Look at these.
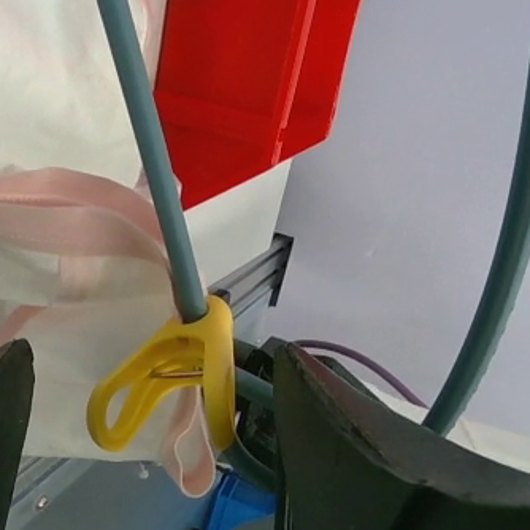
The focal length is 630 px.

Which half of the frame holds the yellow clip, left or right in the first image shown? Left
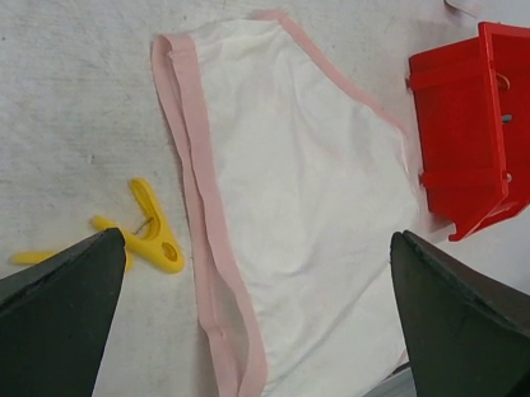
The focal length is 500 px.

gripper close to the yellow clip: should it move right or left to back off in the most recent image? Right
